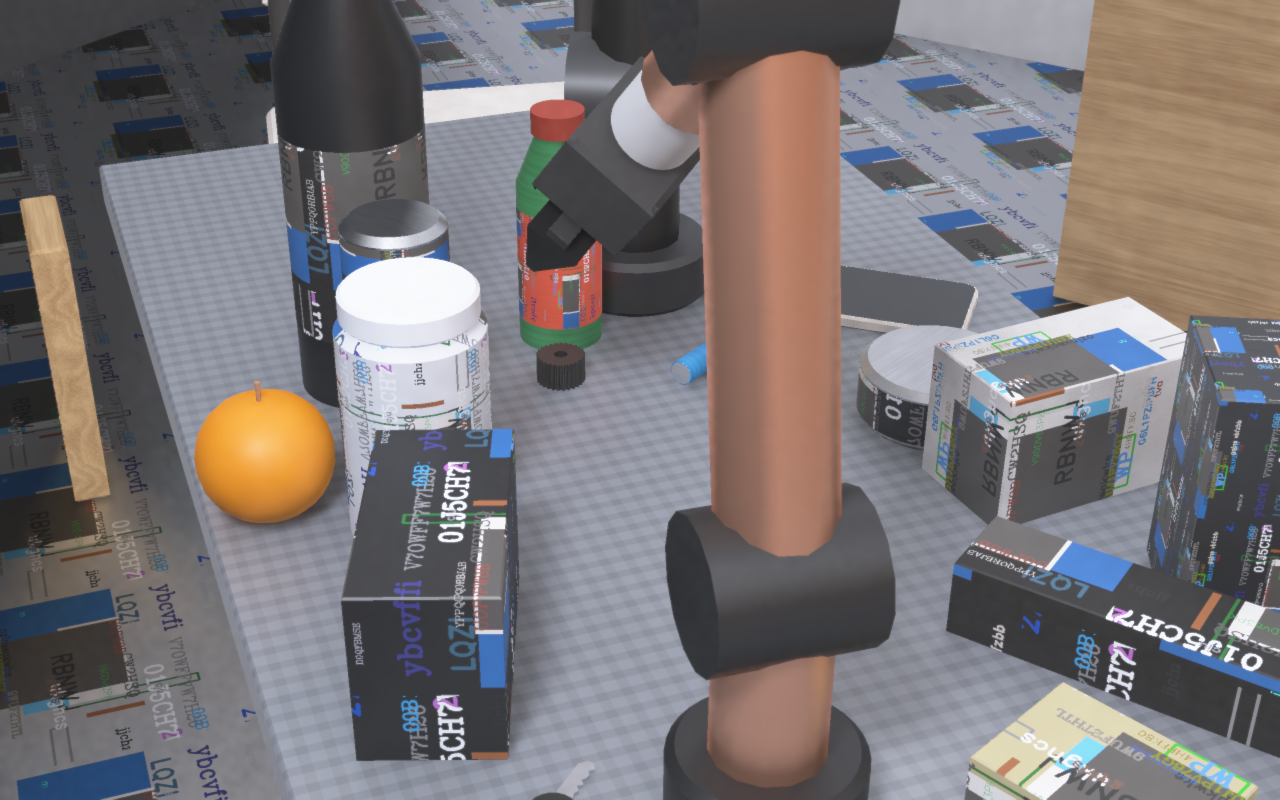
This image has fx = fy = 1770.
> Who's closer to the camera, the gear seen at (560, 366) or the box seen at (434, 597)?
The box
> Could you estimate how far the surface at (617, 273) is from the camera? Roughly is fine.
1.04 metres
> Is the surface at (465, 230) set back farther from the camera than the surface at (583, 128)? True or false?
True
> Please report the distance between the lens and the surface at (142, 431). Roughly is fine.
2.42 metres
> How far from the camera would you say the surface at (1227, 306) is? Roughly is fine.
2.64 metres
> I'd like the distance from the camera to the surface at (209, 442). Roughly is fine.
0.84 metres
